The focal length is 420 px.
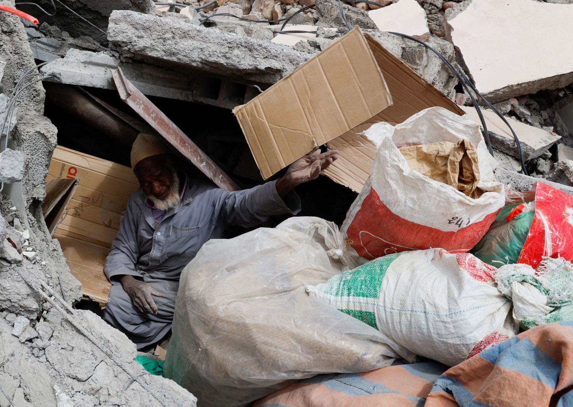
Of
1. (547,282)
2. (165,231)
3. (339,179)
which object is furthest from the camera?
(165,231)

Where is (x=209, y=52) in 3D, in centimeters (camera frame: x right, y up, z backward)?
(-46, 91, -252)

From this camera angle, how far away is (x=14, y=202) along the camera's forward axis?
1932 mm

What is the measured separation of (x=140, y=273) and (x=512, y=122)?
3.04m

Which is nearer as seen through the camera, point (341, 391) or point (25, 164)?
point (341, 391)

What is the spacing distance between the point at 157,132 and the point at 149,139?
0.37 m

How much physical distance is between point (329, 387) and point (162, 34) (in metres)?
2.14

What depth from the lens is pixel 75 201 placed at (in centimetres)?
321

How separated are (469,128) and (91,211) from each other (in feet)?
8.96

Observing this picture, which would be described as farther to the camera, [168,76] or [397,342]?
[168,76]

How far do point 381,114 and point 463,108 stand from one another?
3.99ft

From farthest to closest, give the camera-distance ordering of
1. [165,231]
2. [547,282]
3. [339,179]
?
[165,231], [339,179], [547,282]

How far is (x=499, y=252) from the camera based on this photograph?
1.73 meters

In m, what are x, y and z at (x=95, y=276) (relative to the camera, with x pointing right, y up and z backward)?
(-1.34, -0.51, -2.95)

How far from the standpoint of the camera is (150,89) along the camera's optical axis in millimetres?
2789

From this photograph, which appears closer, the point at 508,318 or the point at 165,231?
the point at 508,318

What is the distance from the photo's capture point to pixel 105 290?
9.38 feet

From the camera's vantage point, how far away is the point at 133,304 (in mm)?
2885

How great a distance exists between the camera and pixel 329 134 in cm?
223

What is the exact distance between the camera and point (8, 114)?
1.89 m

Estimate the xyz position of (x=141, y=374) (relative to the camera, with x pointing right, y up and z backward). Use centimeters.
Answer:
(-55, -65, -161)

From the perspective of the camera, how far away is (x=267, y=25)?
162 inches

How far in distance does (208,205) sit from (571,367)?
226 centimetres
